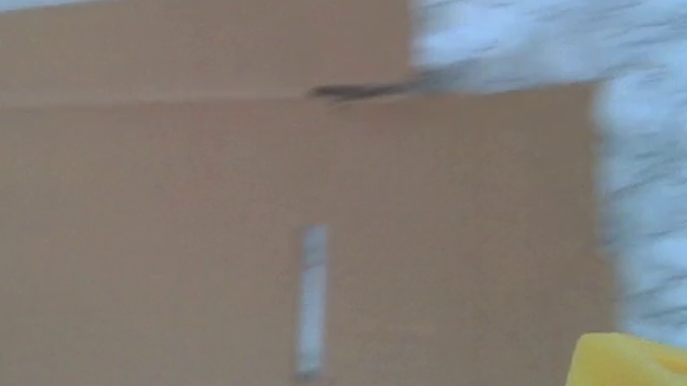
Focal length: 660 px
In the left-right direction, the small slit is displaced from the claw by 1.8 cm to the right.
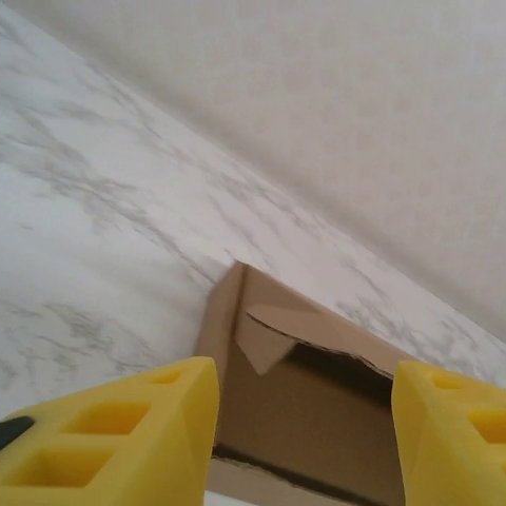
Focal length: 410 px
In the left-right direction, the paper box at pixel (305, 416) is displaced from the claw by 0.2 cm to the left.
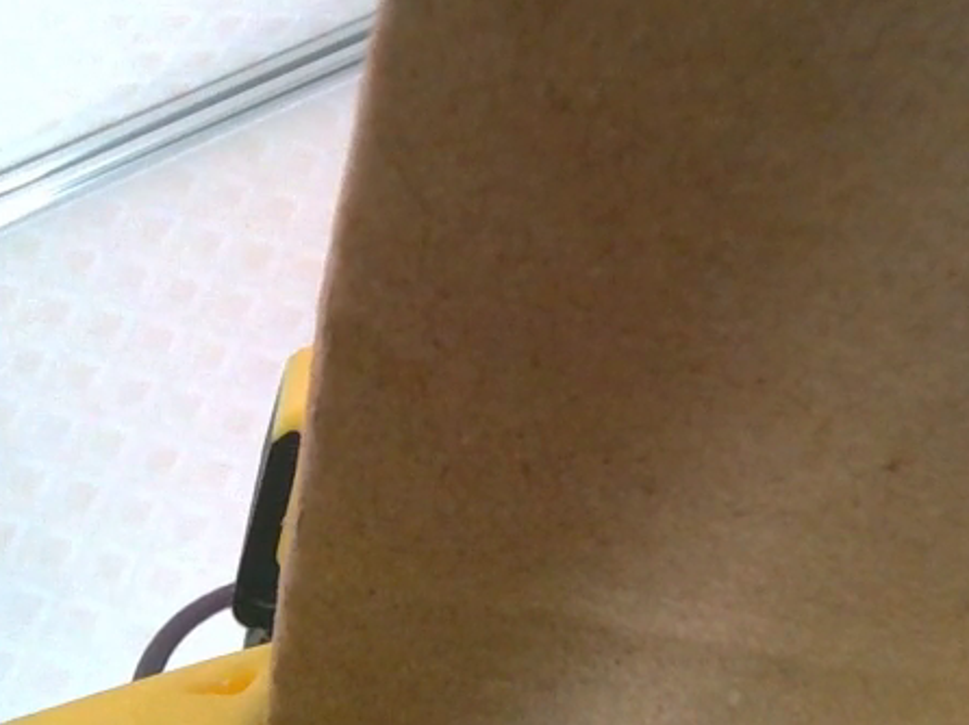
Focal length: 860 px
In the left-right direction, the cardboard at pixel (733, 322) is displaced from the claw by 1.0 cm to the right.
